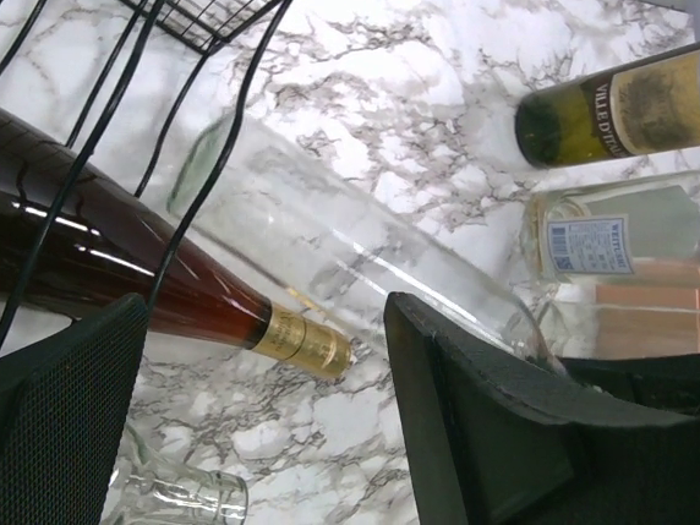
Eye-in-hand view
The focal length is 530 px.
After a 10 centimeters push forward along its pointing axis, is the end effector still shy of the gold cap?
no
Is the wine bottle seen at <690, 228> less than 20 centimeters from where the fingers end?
no
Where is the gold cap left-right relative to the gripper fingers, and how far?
right by 1.4 centimeters
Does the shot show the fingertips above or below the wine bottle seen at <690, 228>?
below
